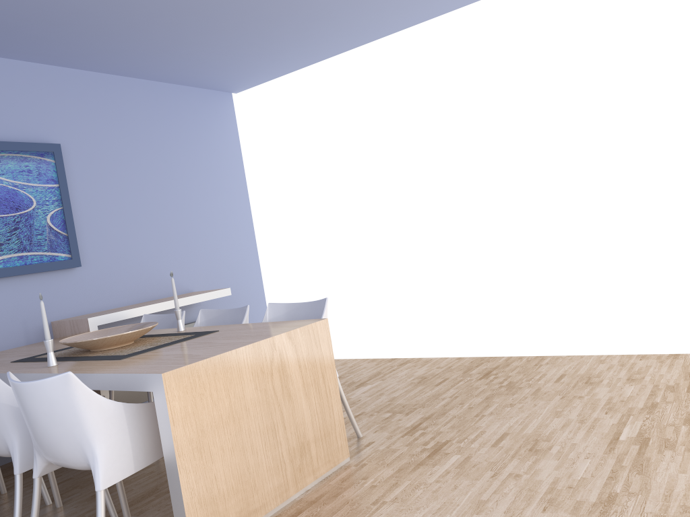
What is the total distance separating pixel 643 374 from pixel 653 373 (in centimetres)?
5

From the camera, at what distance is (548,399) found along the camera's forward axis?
3.42 m

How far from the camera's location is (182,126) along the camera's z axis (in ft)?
17.6

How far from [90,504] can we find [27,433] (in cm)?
69

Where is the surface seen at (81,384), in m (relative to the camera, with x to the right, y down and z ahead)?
(-0.91, 0.43, 2.05)

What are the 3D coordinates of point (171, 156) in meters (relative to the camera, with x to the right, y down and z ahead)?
(-1.52, -0.89, 5.22)

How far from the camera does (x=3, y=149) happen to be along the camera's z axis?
3.99m

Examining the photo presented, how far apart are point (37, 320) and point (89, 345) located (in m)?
1.44

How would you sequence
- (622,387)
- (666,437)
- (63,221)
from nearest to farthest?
(666,437), (622,387), (63,221)

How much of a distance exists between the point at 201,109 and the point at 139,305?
2.05 metres

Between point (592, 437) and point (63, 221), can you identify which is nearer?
point (592, 437)

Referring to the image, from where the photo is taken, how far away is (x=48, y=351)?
2.78m

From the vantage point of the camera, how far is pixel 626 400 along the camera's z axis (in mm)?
3194

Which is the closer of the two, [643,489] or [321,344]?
[643,489]

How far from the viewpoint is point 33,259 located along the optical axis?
4.07 m

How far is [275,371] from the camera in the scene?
260cm

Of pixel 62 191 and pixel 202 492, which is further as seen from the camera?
pixel 62 191

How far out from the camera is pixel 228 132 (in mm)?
5812

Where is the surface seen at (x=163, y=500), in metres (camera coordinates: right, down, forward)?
(-0.86, 1.15, 2.83)

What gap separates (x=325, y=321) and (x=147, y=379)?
0.98 meters

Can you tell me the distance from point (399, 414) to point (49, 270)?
2.59 m

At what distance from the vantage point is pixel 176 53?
15.0 feet

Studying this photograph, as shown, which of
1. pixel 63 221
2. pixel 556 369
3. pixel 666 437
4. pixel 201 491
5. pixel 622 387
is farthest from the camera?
pixel 63 221
